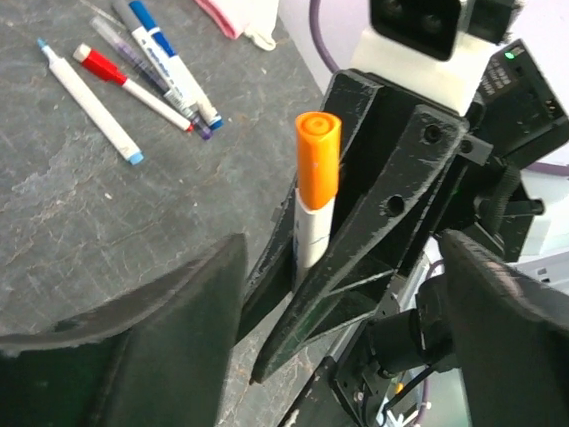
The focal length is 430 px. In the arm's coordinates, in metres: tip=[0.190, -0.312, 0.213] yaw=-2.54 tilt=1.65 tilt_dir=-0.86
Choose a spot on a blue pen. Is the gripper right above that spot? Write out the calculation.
Blue pen: at (208, 111)
Where the gripper would land: (316, 255)
Error right in the image ≈ 0.011 m (measured in the arm's xy plane; from this camera angle, the point appears left of the landing spot)
Error up in the image ≈ 0.276 m
Image right, in the arm's axes = (cos(yaw), sin(yaw)) = (cos(-2.54), sin(-2.54)) = (-0.824, -0.566)
Image up, in the arm's axes = (-sin(yaw), cos(yaw)) = (0.566, -0.824)
Move = error right × image right + error up × image up = 0.011 × (-0.824, -0.566) + 0.276 × (0.566, -0.824) = (0.147, -0.234) m
New position = tip + move = (0.190, -0.312) + (0.147, -0.234) = (0.337, -0.546) m
Distance to move = √(0.147² + (-0.234)²) = 0.276 m
Lined up (within 0.02 m)? 0.276 ≥ 0.02, so no
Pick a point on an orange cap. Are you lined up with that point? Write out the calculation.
Orange cap: at (316, 124)
Where the gripper would land: (316, 255)
Error right in the image ≈ -0.042 m
Error up in the image ≈ 0.003 m
Image right, in the arm's axes = (cos(yaw), sin(yaw)) = (cos(-2.54), sin(-2.54)) = (-0.824, -0.566)
Image up, in the arm's axes = (-sin(yaw), cos(yaw)) = (0.566, -0.824)
Move = error right × image right + error up × image up = -0.042 × (-0.824, -0.566) + 0.003 × (0.566, -0.824) = (0.036, 0.021) m
New position = tip + move = (0.190, -0.312) + (0.036, 0.021) = (0.226, -0.291) m
Distance to move = √(0.036² + 0.021²) = 0.042 m
Lined up (within 0.02 m)? 0.042 ≥ 0.02, so no
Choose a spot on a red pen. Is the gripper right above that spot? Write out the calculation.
Red pen: at (90, 57)
Where the gripper would land: (316, 255)
Error right in the image ≈ -0.094 m
Error up in the image ≈ 0.226 m
Image right, in the arm's axes = (cos(yaw), sin(yaw)) = (cos(-2.54), sin(-2.54)) = (-0.824, -0.566)
Image up, in the arm's axes = (-sin(yaw), cos(yaw)) = (0.566, -0.824)
Move = error right × image right + error up × image up = -0.094 × (-0.824, -0.566) + 0.226 × (0.566, -0.824) = (0.205, -0.133) m
New position = tip + move = (0.190, -0.312) + (0.205, -0.133) = (0.395, -0.445) m
Distance to move = √(0.205² + (-0.133)²) = 0.244 m
Lined up (within 0.02 m)? 0.244 ≥ 0.02, so no
